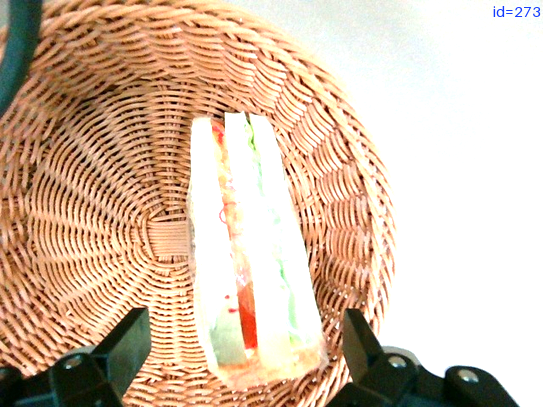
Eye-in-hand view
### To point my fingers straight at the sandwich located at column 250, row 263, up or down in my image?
Up

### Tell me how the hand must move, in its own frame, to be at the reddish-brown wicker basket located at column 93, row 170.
114 millimetres left; 67 millimetres up; 80 millimetres forward

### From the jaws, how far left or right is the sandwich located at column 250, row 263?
2 millimetres right

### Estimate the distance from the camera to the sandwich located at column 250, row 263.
140 millimetres

